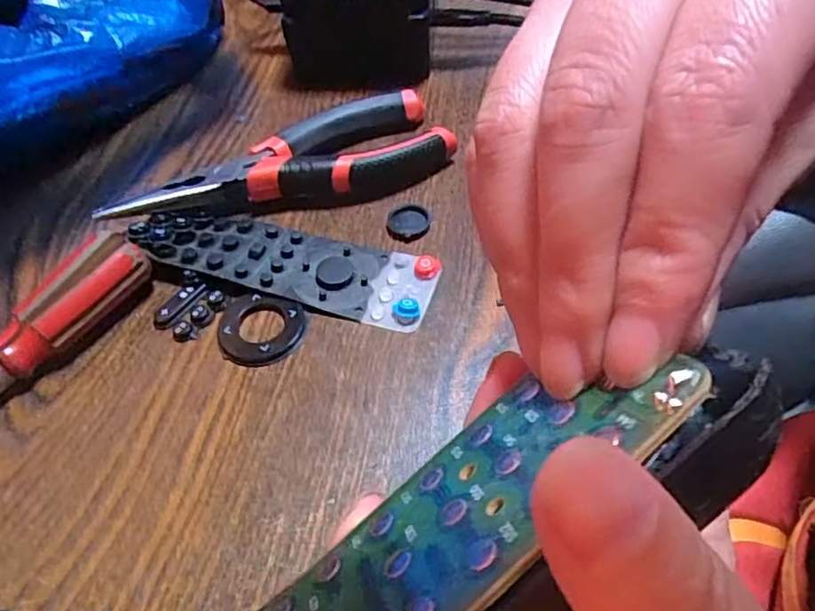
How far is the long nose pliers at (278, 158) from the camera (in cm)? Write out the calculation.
Edges: (93, 218), (426, 108)
True size across the view ≈ 16.0 cm
Size in pixels = √((426 - 93)² + (218 - 108)²) = 351 px
Focal length ≈ 620 px
Distance = focal length · true size / size in pixels = 620 · 16.0 / 351 = 28.3 cm
